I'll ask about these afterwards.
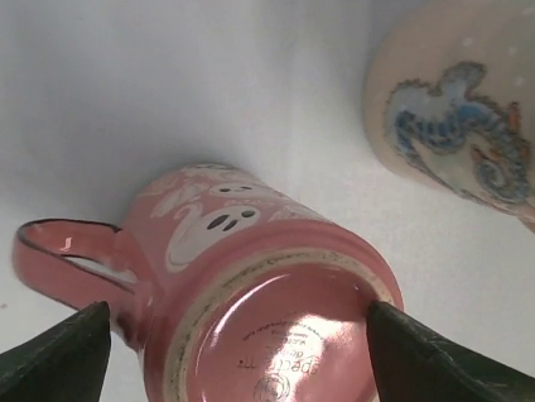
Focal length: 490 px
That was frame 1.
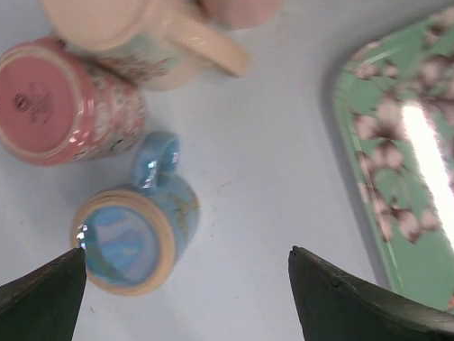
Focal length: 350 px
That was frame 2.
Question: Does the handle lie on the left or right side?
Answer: left

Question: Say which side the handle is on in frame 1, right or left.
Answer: left

